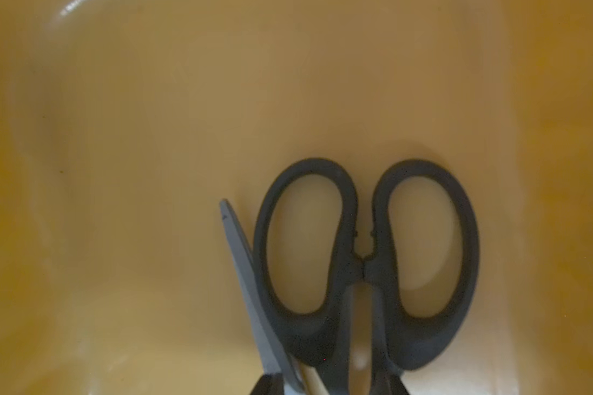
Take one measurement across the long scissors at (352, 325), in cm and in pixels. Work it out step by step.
Actual size ~ 6.4 cm
Opposite edges: (258, 348), (472, 297)
Size in pixels = sqrt((472 - 258)**2 + (348 - 297)**2) = 220 px
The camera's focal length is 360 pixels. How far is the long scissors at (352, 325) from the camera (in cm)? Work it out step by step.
Depth = focal length * actual size / size in pixels = 360 * 6.4 / 220 = 10.5 cm
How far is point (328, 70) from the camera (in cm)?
9.9
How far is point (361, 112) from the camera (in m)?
0.099
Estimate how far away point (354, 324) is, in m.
0.102
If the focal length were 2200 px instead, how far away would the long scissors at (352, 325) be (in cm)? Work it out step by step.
Depth = focal length * actual size / size in pixels = 2200 * 6.4 / 220 = 64.0 cm
